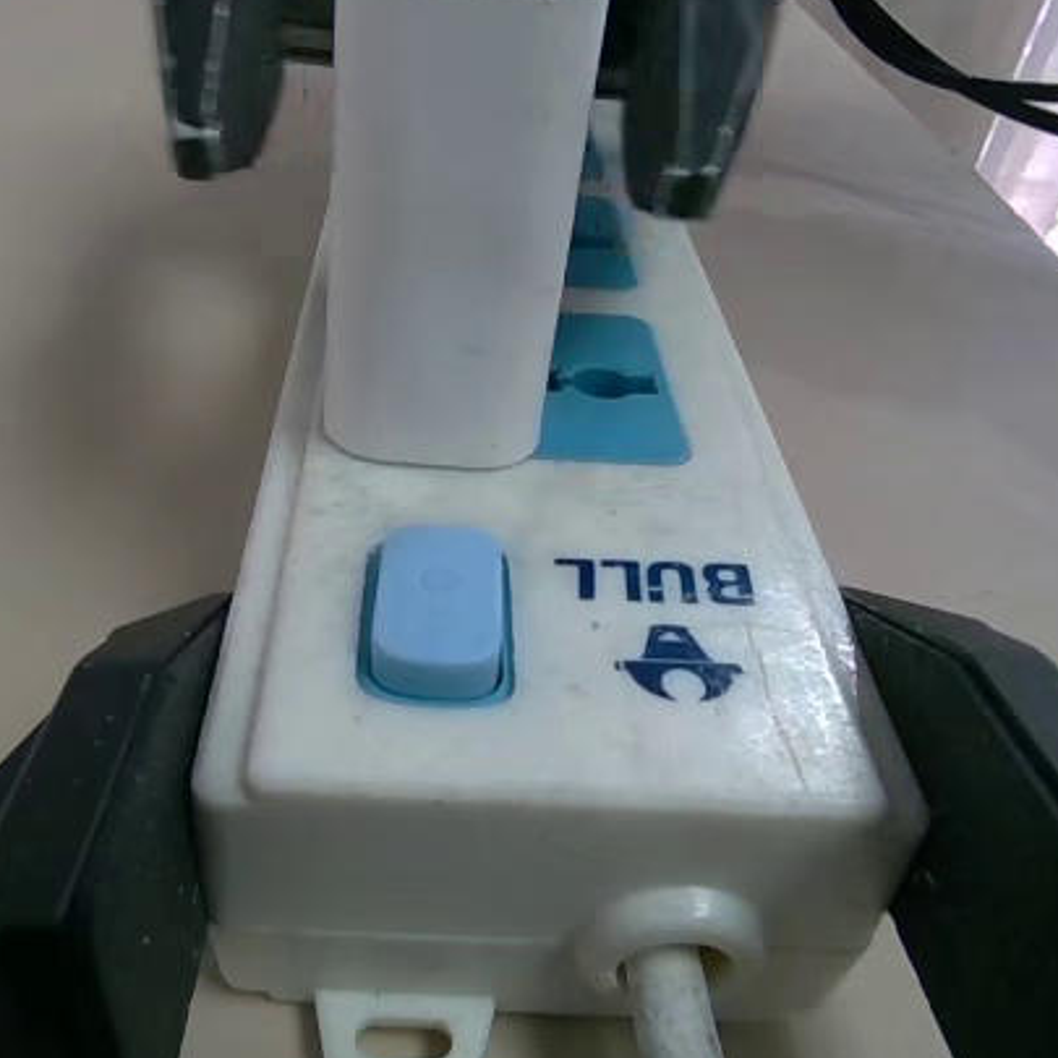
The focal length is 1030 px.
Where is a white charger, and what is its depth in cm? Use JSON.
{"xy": [455, 212], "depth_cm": 9.2}
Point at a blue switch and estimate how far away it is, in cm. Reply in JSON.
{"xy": [434, 617], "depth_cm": 8.9}
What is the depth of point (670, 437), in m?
0.116
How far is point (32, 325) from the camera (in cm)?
17.9
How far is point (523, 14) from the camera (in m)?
0.082
